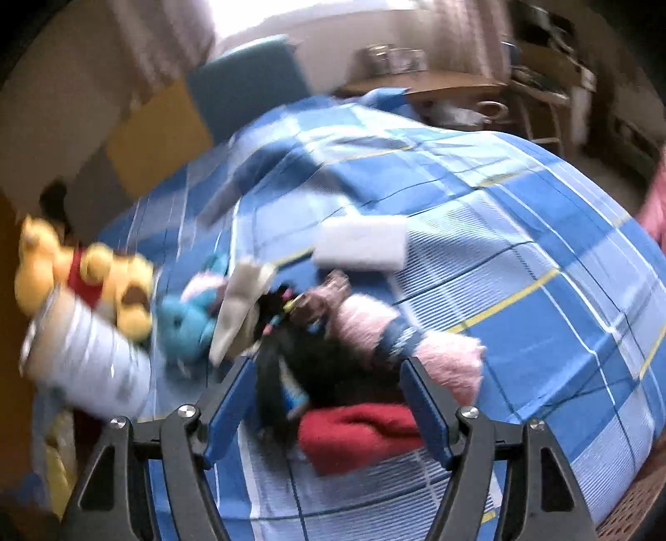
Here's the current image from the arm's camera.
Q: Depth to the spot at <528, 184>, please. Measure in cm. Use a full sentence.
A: The spot at <528, 184> is at a depth of 25.7 centimetres.
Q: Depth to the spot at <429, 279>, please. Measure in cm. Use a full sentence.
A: The spot at <429, 279> is at a depth of 23.0 centimetres.
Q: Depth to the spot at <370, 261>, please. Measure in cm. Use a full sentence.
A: The spot at <370, 261> is at a depth of 24.1 centimetres.
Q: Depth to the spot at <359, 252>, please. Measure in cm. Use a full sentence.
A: The spot at <359, 252> is at a depth of 24.8 centimetres.
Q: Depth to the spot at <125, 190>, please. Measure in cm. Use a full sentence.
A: The spot at <125, 190> is at a depth of 67.1 centimetres.
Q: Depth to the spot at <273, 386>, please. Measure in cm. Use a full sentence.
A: The spot at <273, 386> is at a depth of 17.0 centimetres.
